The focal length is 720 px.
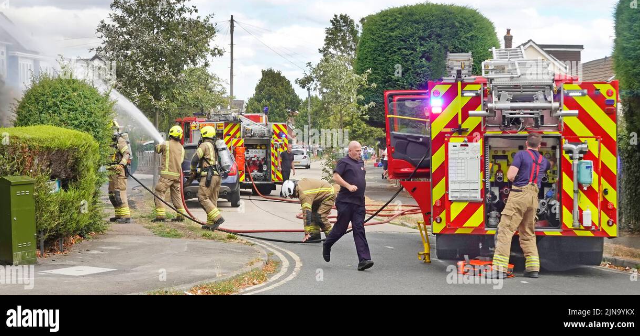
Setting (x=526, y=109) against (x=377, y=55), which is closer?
(x=526, y=109)

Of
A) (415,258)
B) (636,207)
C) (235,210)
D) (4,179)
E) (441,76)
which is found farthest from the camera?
(441,76)

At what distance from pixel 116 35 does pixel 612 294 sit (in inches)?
594

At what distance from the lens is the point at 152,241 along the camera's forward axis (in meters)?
11.3

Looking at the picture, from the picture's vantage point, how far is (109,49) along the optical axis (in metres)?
19.2

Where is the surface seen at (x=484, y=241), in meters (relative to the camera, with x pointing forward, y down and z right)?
(9.54, 0.98, 2.18)

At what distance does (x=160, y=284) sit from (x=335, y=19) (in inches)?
1782

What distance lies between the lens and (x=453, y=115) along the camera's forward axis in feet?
31.0

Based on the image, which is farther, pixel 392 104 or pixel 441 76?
pixel 441 76

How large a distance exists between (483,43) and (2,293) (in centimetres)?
1721

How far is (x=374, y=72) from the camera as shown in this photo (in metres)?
22.4

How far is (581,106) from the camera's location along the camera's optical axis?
9.10m

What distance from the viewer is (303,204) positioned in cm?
1167

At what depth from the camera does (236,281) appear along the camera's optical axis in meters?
8.47

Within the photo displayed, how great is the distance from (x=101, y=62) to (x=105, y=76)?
2943 millimetres

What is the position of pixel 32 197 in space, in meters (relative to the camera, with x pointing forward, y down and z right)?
(8.84, 0.37, -3.54)

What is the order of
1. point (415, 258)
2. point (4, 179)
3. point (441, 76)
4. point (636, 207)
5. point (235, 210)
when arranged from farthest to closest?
point (441, 76)
point (235, 210)
point (636, 207)
point (415, 258)
point (4, 179)

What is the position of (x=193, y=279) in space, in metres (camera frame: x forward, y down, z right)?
(8.35, 1.30, -1.47)

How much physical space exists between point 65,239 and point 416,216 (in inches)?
354

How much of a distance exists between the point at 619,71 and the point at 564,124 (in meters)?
3.97

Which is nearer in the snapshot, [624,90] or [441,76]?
[624,90]

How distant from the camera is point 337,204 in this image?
31.6ft

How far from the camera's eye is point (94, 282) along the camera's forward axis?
798 cm
